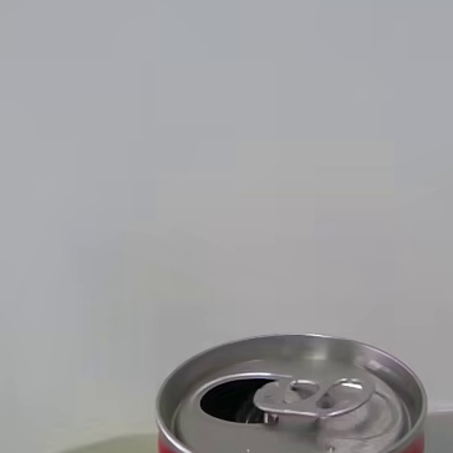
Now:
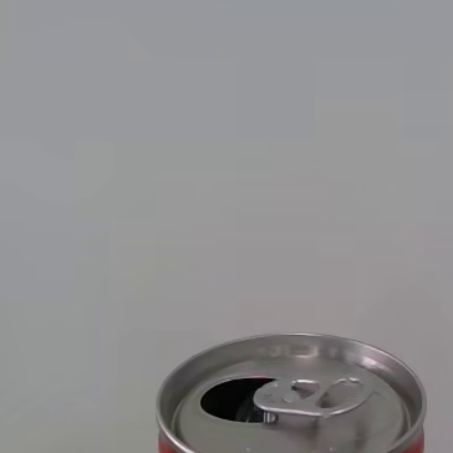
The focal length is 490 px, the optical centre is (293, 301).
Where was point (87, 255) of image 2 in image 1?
[285, 234]
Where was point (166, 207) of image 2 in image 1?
[333, 198]
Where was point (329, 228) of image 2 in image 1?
[431, 196]
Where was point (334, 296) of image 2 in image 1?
[438, 236]
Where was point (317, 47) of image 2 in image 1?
[415, 98]
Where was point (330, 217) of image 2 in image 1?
[431, 190]
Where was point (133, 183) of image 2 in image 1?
[313, 187]
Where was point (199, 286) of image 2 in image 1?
[356, 243]
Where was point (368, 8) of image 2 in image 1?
[441, 74]
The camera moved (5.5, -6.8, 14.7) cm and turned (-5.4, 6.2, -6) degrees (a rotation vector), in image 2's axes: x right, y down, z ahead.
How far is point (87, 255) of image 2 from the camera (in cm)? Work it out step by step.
Match in image 1: (285, 234)
Lens distortion: small
Without the rotation = (285, 234) rotated by (5.4, -6.2, 6) degrees = (241, 182)
Parallax in x = 241 - 87 = 154 px
Pixels from centre = 241 - 293 = -52 px
Depth = (focal length · move right - pixels from centre · move ahead) / parallax = (490 · 5.5 - (-52) · 14.7) / 154 = (2695 - (-764.4)) / 154 = 3459.4 / 154 = 22.5 cm
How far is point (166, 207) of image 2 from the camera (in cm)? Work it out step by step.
Match in image 1: (333, 198)
Lens distortion: small
Without the rotation = (333, 198) rotated by (5.4, -6.2, 6) degrees = (293, 151)
Parallax in x = 293 - 166 = 127 px
Pixels from centre = 293 - 293 = 0 px
Depth = (focal length · move right - pixels from centre · move ahead) / parallax = (490 · 5.5 - 0 · 14.7) / 127 = (2695 - 0) / 127 = 2695 / 127 = 21.2 cm
